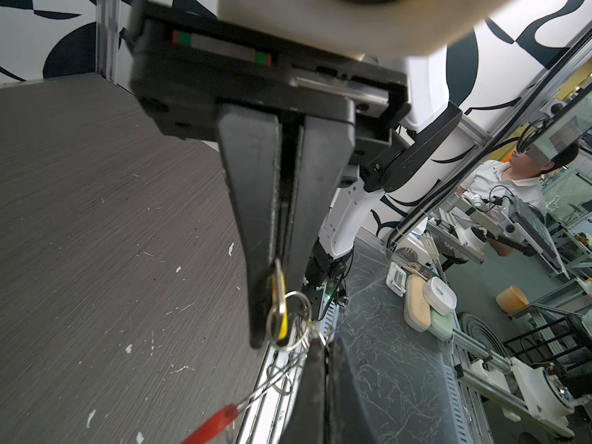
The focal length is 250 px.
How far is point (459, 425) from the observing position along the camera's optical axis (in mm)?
533

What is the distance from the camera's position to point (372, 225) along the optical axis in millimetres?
865

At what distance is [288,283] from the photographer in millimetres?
88

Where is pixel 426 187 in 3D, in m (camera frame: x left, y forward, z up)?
(-0.415, 0.733, 0.102)

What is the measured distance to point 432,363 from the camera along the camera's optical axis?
61.3 cm

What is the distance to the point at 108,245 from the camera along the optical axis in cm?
47.3

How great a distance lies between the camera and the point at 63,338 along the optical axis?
14.72 inches

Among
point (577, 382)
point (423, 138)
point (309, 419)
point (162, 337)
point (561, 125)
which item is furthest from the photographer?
point (577, 382)

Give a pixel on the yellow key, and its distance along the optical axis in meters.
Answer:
[279, 300], 0.084 meters

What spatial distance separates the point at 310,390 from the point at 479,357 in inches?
35.60

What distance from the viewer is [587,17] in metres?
0.437

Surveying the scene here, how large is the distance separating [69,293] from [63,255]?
65 mm

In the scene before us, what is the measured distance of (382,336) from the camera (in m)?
0.597

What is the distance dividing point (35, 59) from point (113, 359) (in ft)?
2.250

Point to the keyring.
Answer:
[282,332]

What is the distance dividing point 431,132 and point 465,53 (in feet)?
1.442

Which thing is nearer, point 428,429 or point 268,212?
point 268,212

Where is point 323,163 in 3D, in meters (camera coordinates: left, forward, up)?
(-0.010, 0.084, 0.019)

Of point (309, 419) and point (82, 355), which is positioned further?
point (82, 355)
